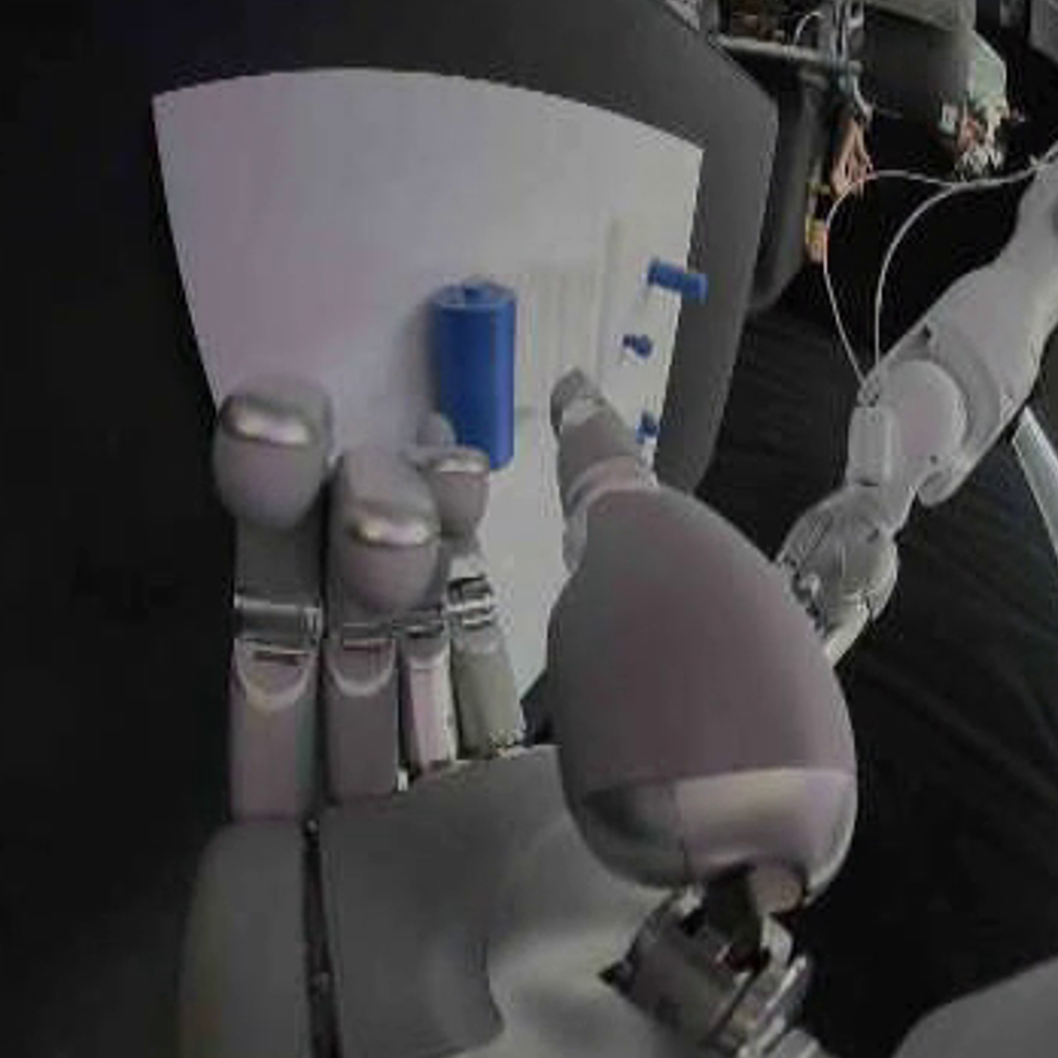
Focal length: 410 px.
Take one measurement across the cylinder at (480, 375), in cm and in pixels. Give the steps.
Actual span ≈ 3.5 cm
Edge pixels: (430, 375), (515, 375)
Apparent span = 515 - 430 = 85 px
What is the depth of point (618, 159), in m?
0.209
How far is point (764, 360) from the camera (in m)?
1.945
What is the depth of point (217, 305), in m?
0.092
